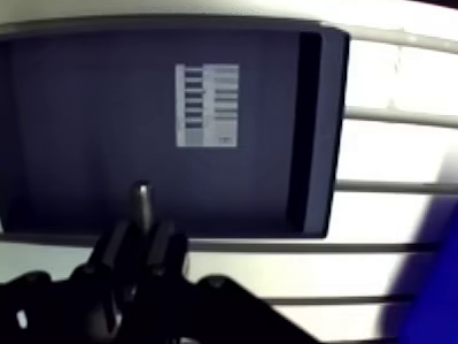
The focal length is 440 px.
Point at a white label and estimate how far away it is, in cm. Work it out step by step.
Pixel: (207, 82)
Opposite edges: (176, 105), (238, 105)
Span in the image = 238 - 176 = 62 px
Physical span ~ 3.6 cm
Depth = focal length * physical span / span in the image = 440 * 3.6 / 62 = 25.5 cm
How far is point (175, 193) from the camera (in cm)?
27.7
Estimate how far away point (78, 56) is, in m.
0.237
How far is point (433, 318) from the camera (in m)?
0.297
